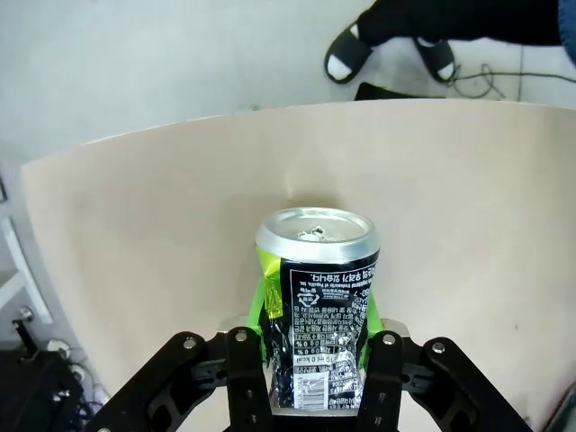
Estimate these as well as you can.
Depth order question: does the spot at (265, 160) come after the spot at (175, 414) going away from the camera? yes
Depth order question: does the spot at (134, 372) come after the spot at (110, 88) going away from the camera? no
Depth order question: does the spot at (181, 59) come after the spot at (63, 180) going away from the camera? yes
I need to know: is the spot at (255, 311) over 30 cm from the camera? no
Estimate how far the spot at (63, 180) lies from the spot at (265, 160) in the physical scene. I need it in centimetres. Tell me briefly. About 10.9 cm, straight-line.
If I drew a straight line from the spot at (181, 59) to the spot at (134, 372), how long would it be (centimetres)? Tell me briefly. Approximately 91.1 cm.
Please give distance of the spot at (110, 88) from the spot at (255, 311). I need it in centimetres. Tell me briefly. The distance is about 101.6 cm.
